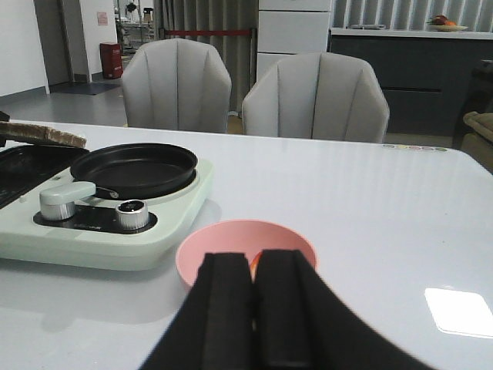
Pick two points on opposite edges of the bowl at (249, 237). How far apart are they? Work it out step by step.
True size ≈ 13.4 cm
Opposite edges: (175, 259), (305, 238)
Size in the image = √((305 − 175)² + (259 − 238)²) = 132 px
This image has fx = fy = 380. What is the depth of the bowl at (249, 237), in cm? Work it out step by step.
Distance from the camera = focal length × true size ÷ size in the image = 380 × 13.4 ÷ 132 = 38.6 cm
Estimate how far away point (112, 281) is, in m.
0.406
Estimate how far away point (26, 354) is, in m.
0.319
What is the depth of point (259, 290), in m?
0.095
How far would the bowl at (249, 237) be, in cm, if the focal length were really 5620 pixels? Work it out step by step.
Distance from the camera = focal length × true size ÷ size in the image = 5620 × 13.4 ÷ 132 = 570.5 cm
